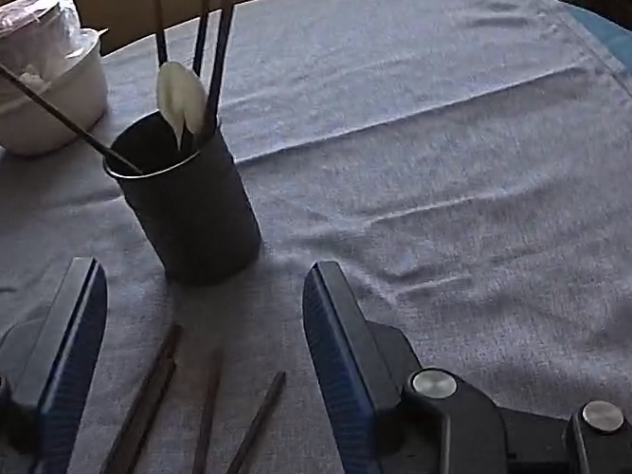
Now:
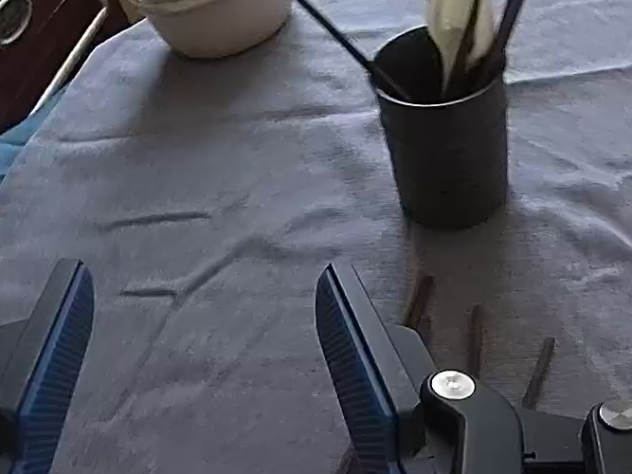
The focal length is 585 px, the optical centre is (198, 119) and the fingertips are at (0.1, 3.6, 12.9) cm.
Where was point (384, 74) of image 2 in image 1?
[117, 155]
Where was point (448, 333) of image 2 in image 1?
[190, 373]
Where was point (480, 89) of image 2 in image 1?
[188, 157]
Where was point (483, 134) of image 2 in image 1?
[204, 198]
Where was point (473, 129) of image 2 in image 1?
[191, 195]
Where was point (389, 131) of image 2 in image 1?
[128, 203]
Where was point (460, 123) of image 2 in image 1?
[184, 190]
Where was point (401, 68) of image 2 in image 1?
[140, 149]
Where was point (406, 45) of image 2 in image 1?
[145, 127]
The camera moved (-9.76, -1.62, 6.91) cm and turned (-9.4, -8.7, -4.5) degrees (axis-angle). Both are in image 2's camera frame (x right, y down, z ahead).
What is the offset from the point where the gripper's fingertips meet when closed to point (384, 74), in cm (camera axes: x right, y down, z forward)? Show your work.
In image 1: (117, 155)
Lens distortion: small
Without the rotation = (117, 155) rotated by (9.4, 8.7, 4.5) degrees = (208, 56)
Disparity in x = 208 - 384 = -176 px
Pixels from centre = 208 - 198 = 10 px
Depth = (focal length * move right - pixels from centre * move ahead) / disparity = (585 * (-9.76) - 10 * 6.91) / (-176) = (-5709.6 - 69.1) / (-176) = -5778.7 / (-176) = 32.8 cm
Right of the camera: about 10.8 cm
Down from the camera: about -2.6 cm
From the fingertips = (right, down, depth) - fingertips = (10.8, -2.6, 32.8) - (0.1, 3.6, 12.9) = (10.7, -6.2, 19.9) cm
Between the fingers? no
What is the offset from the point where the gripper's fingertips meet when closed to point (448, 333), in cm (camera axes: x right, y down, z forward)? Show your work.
In image 1: (190, 373)
Lens distortion: too large to triangulate
Estimated depth: about 28.1 cm
Right of the camera: about 13.6 cm
Down from the camera: about 11.6 cm
From the fingertips = (right, down, depth) - fingertips = (13.6, 11.6, 28.1) - (0.1, 3.6, 12.9) = (13.5, 8.0, 15.2) cm
Between the fingers? no
